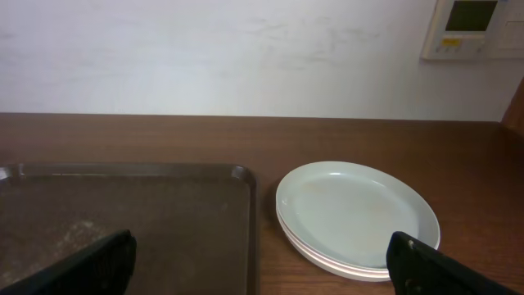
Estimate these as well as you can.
<question>How far should the hand move laterally to line up with the plate at <346, 204>? (in centimeters) Reply in plain English.</question>
<answer>It's 11.6 centimeters right.</answer>
<question>How deep is the plate at <346, 204> relative to the fingertips, in the gripper's pointing direction? (in centimeters) Reply in plain English.</question>
<answer>22.2 centimeters along the approach axis.</answer>
